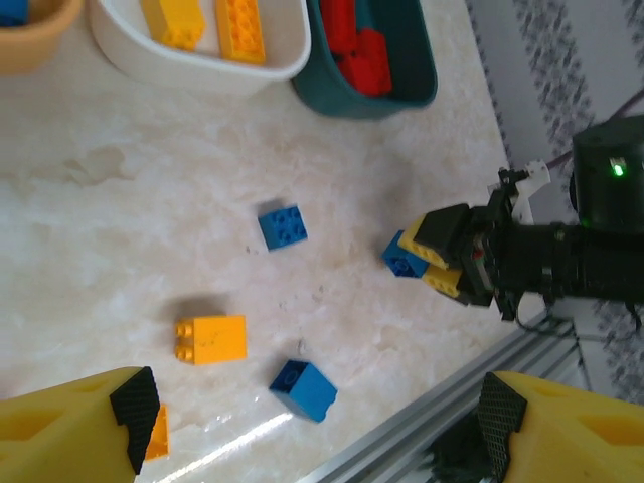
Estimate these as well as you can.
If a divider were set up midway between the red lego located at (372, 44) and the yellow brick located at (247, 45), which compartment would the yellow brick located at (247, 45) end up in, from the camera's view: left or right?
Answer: left
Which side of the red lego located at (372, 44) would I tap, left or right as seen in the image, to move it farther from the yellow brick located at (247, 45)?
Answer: left
